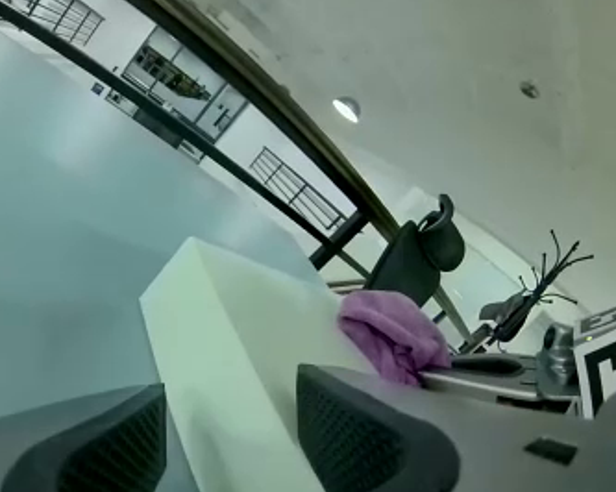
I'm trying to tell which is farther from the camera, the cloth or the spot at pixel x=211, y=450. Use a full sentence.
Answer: Between the cloth and the spot at pixel x=211, y=450, the greater distance from the camera belongs to the cloth.
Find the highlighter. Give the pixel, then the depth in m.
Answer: I don't see the highlighter anywhere in the frame.
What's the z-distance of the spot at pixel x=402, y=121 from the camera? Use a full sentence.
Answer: The camera depth at the spot at pixel x=402, y=121 is 4.54 m.
